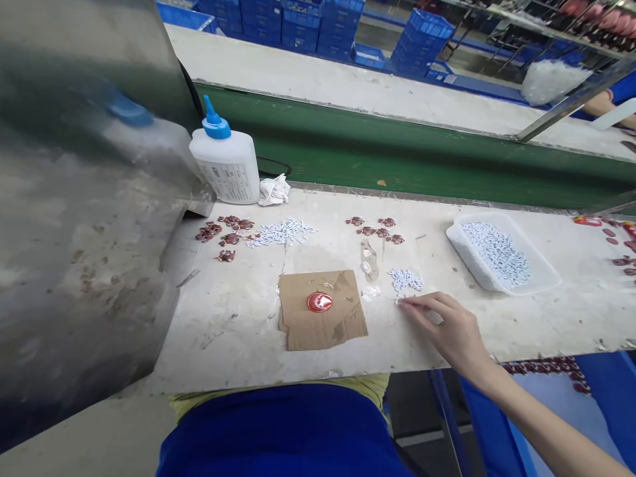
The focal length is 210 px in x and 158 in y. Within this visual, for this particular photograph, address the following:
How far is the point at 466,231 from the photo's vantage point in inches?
16.89

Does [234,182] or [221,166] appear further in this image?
[234,182]

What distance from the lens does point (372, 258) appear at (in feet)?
1.250

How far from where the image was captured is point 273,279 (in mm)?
330

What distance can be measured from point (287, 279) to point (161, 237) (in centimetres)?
18.3

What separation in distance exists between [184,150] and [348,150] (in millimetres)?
395

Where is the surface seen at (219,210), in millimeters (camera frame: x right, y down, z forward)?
(-175, -67, 371)

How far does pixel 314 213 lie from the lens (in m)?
0.402

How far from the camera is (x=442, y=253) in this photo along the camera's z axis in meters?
0.420

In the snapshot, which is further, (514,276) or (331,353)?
(514,276)

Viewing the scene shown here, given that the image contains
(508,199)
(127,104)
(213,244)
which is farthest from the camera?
(508,199)

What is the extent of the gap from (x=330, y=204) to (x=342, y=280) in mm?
200

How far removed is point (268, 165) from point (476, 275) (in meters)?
0.496

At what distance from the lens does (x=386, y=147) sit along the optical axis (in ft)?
1.863

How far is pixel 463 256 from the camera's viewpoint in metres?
0.406

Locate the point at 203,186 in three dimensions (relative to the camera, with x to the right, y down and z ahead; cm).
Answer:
(-17.2, -10.4, 31.7)

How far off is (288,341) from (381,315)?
15.4cm

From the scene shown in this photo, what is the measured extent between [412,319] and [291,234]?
26.8cm

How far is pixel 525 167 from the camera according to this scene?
0.648m

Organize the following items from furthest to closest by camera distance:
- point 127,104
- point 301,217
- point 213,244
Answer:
1. point 301,217
2. point 213,244
3. point 127,104

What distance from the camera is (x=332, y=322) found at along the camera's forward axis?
309mm

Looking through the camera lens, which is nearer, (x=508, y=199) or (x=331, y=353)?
(x=331, y=353)

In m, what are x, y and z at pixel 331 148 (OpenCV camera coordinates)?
(0.034, -0.297, 0.514)
